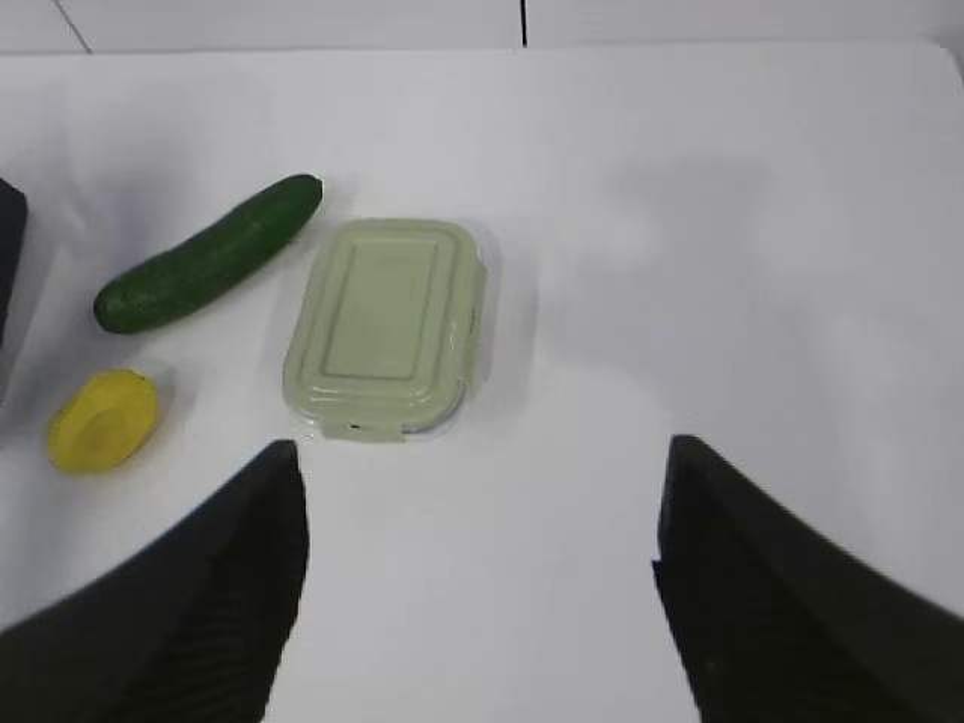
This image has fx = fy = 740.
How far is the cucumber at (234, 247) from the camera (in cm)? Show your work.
Actual span ≈ 16.8 cm
Opposite edges: (102, 326), (321, 196)
Span in pixels = √((321 − 102)² + (326 − 196)²) = 255 px
Depth = focal length × actual span / span in pixels = 740 × 16.8 / 255 = 48.8 cm
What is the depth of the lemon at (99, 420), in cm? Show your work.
Actual span ≈ 4.6 cm
Opposite edges: (75, 396), (132, 452)
Span in pixels = √((132 − 75)² + (452 − 396)²) = 80 px
Depth = focal length × actual span / span in pixels = 740 × 4.6 / 80 = 42.5 cm
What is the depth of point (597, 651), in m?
0.381
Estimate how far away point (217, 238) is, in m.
0.493
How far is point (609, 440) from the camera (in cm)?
43.9
